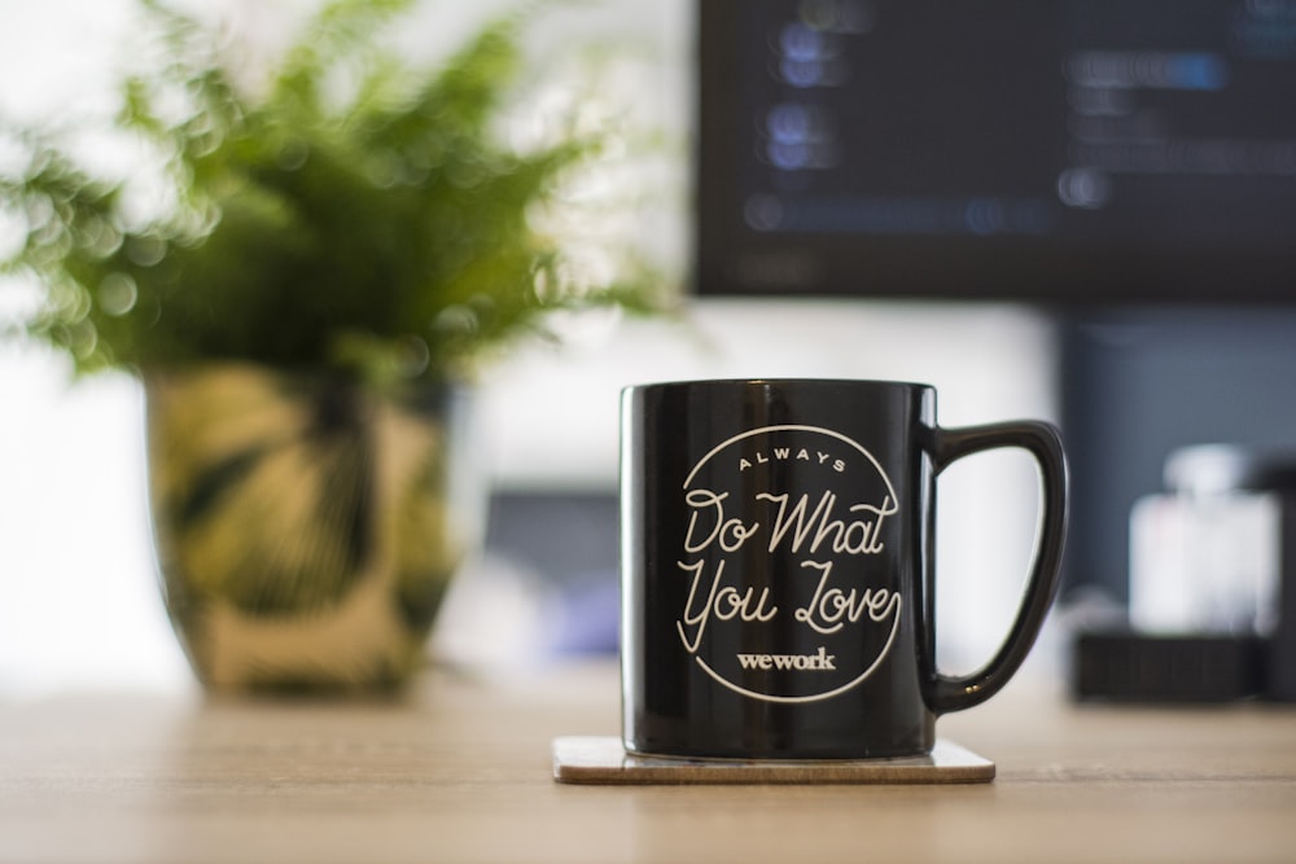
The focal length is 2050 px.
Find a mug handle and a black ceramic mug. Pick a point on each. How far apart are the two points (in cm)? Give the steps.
Mug handle: pixel (1041, 565), depth ~ 55.0 cm
Black ceramic mug: pixel (800, 566), depth ~ 53.5 cm
Difference in the image plane ~ 6.6 cm
Depth difference = 55.0 - 53.5 = 1.5 cm
Distance = sqrt(difference in the image plane**2 + depth difference**2) = sqrt(6.6**2 + 1.5**2) = 6.8 cm
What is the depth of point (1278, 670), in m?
0.784
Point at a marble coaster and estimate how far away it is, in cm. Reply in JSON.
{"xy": [763, 771], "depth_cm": 52.6}
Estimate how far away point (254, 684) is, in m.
0.799
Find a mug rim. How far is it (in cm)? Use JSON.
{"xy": [775, 382], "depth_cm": 53.5}
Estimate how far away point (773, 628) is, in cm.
53.2
